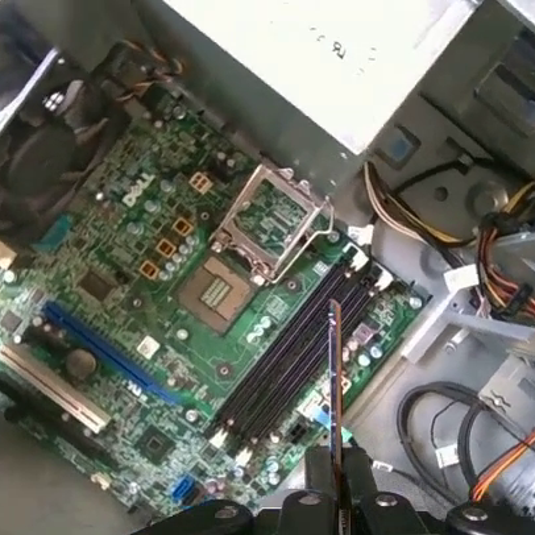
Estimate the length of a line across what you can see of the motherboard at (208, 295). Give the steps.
Actual size ≈ 24.8 cm
Endpoints: (71, 461), (300, 186)
Size in pixels = √((300 - 71)² + (461 - 186)²) = 358 px
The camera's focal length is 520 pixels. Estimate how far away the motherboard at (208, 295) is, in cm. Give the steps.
Depth = focal length · actual size / size in pixels = 520 · 24.8 / 358 = 36.0 cm
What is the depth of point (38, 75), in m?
0.205
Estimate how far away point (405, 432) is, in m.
0.371
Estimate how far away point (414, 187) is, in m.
0.363
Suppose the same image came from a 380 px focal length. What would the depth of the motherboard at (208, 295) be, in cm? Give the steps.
Depth = focal length · actual size / size in pixels = 380 · 24.8 / 358 = 26.3 cm
